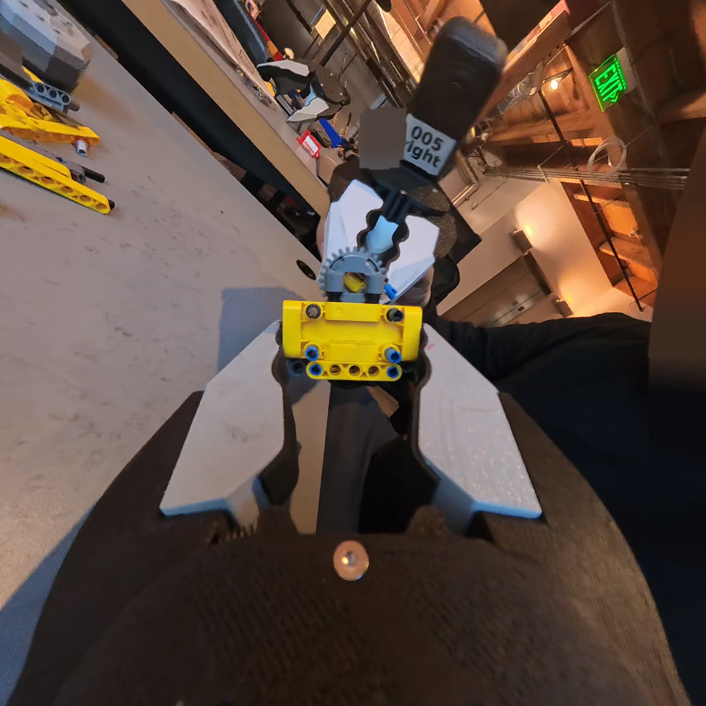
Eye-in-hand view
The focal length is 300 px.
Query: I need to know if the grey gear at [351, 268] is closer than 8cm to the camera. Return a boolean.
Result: false
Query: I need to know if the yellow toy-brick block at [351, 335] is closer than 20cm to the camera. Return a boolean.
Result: true
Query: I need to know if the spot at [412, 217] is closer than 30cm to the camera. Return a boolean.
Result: true
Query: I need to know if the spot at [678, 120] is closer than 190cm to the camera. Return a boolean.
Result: false
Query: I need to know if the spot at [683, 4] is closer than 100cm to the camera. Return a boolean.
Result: false
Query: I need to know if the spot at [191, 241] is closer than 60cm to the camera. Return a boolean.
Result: true
